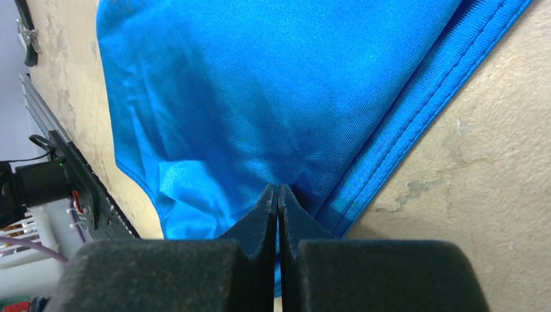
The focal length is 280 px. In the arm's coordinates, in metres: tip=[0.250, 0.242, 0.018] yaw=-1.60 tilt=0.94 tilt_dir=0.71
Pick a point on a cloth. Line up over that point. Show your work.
Cloth: pixel (270, 91)
Where the gripper would land: (283, 187)
Offset right in the picture ~ -0.007 m
Offset up in the picture ~ 0.051 m
Picture right, in the arm's axes = (cos(yaw), sin(yaw)) = (cos(-1.60), sin(-1.60)) = (-0.029, -1.000)
Picture up, in the arm's axes = (-sin(yaw), cos(yaw)) = (1.000, -0.029)
Move = offset right * picture right + offset up * picture up = -0.007 * (-0.029, -1.000) + 0.051 * (1.000, -0.029) = (0.051, 0.006) m
Goal = tip + move = (0.250, 0.242) + (0.051, 0.006) = (0.301, 0.248) m
Distance to move = sqrt(0.051**2 + 0.006**2) = 0.051 m
Lined up before the move (within 0.02 m)? 0.051 >= 0.02, so no
